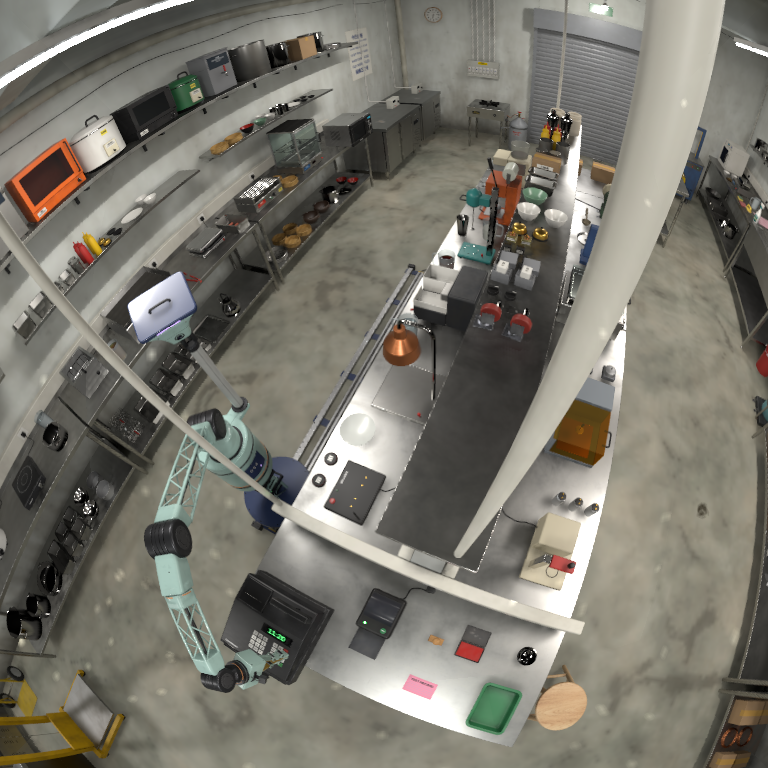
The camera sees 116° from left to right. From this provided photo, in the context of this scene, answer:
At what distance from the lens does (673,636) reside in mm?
1654

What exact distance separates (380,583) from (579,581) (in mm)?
874

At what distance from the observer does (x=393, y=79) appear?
5060mm

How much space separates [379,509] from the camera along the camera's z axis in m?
1.64

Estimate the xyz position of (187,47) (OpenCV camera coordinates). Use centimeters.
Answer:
(-168.8, -289.0, 202.1)

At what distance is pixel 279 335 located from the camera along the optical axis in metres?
3.42

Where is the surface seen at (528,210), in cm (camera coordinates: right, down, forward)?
(70.1, -84.2, 161.8)

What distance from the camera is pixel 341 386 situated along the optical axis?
3007mm

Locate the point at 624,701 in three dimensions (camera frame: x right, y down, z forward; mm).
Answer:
(1574, 2078, 1494)

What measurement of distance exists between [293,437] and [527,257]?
6.942ft

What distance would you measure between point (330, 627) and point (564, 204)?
231.0 cm

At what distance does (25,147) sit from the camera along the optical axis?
1.33 metres

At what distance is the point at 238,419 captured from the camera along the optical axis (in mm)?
1736

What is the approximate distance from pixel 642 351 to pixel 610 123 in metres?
4.40

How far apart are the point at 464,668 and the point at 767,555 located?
2584mm

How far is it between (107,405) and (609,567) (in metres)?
4.21

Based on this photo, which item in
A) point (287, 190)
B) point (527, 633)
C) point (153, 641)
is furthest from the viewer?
point (287, 190)

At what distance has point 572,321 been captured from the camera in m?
0.16

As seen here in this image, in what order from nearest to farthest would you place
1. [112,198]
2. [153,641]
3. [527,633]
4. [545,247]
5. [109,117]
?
1. [527,633]
2. [545,247]
3. [109,117]
4. [153,641]
5. [112,198]

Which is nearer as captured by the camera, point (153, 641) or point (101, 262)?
point (153, 641)

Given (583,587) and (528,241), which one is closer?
(528,241)

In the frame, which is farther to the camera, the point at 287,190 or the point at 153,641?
the point at 287,190

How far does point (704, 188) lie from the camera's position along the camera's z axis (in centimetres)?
425.5
